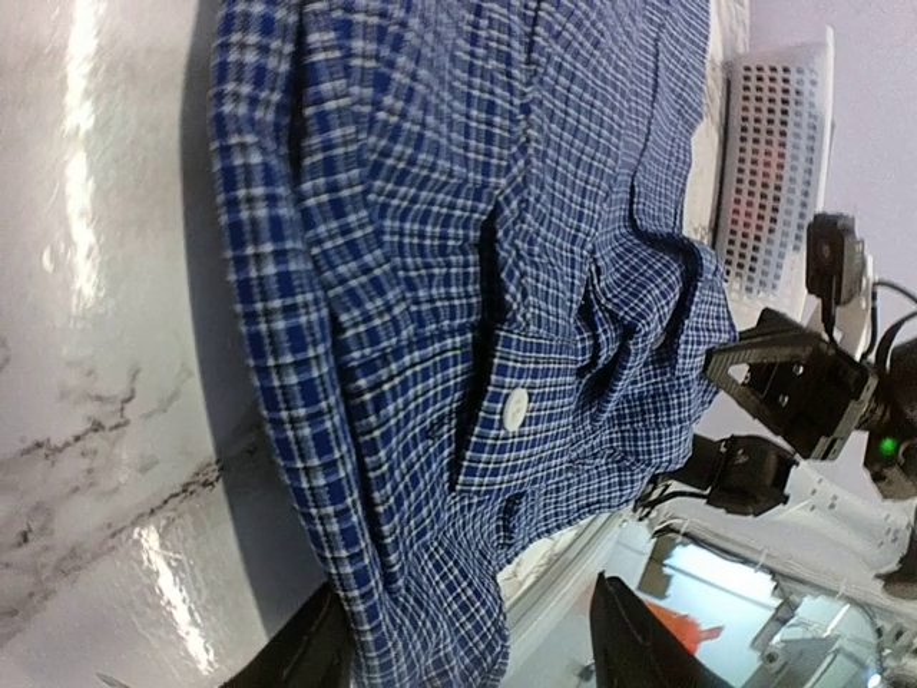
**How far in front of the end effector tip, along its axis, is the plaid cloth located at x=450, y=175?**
The fingertips would come level with the plaid cloth located at x=450, y=175 after a forward move of 56mm.

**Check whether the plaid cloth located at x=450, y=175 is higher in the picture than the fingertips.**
Yes.

